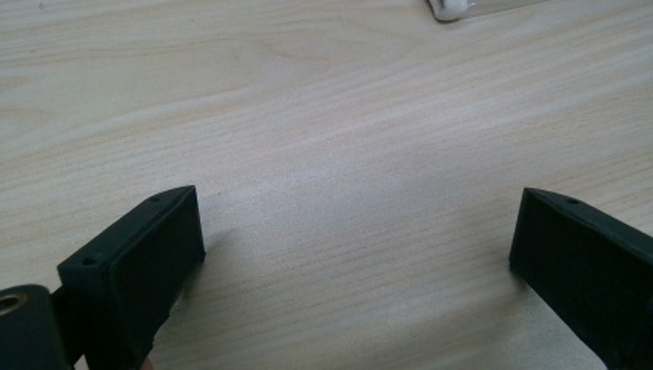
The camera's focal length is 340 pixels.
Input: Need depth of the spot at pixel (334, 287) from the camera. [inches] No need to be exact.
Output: 4 inches
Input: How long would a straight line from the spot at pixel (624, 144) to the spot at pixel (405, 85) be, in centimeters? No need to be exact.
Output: 8 centimeters
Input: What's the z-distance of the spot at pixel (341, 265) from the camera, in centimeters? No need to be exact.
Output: 10 centimeters
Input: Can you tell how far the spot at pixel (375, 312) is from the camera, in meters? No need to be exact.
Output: 0.09 meters
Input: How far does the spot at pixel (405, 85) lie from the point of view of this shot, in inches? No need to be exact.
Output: 5 inches
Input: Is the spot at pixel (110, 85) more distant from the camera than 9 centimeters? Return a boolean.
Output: true
